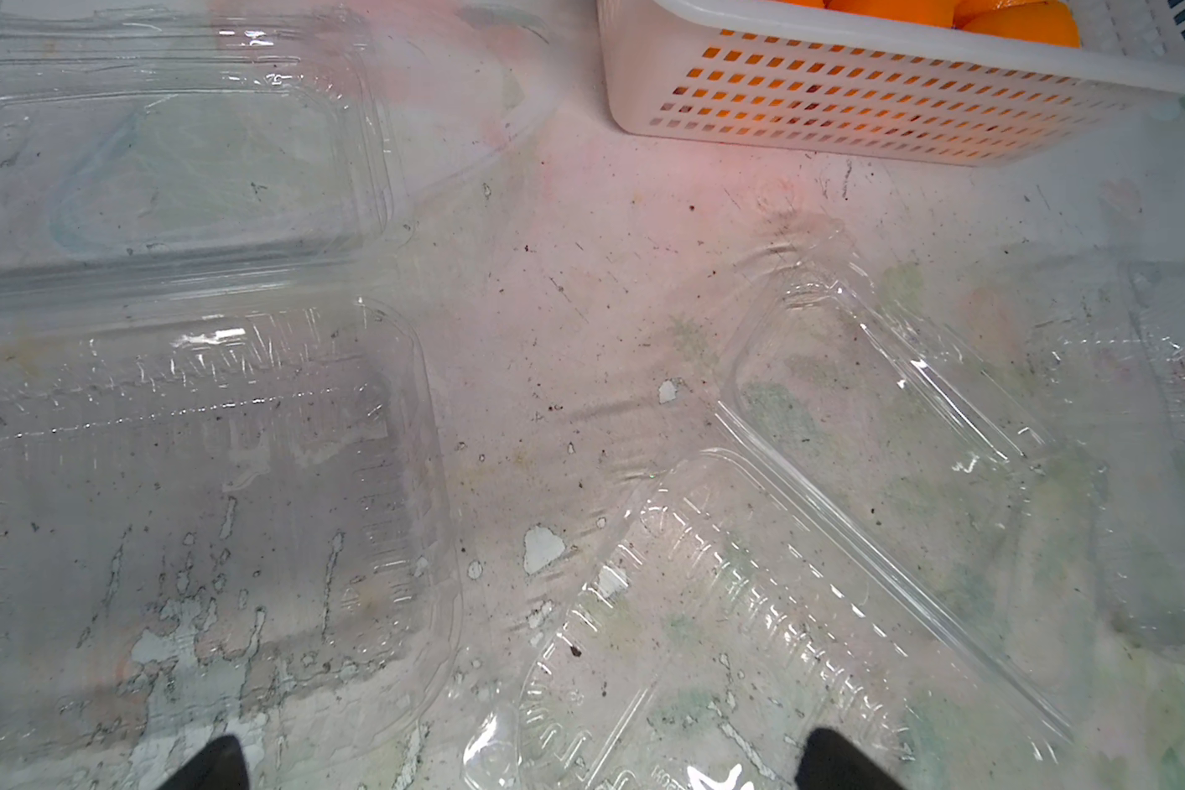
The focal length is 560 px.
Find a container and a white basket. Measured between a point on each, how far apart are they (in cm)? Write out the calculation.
Container: pixel (91, 396), depth ≈ 23.5 cm
White basket: pixel (718, 67), depth ≈ 25.2 cm
Difference across the image ≈ 30.0 cm
Depth difference = 25.2 − 23.5 = 1.7 cm
Straight-line distance = √(difference across the image² + depth difference²) = √(30.0² + 1.7²) = 30.0 cm
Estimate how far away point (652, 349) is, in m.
0.292
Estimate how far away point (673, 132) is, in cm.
30.6
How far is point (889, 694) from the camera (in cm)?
27.5
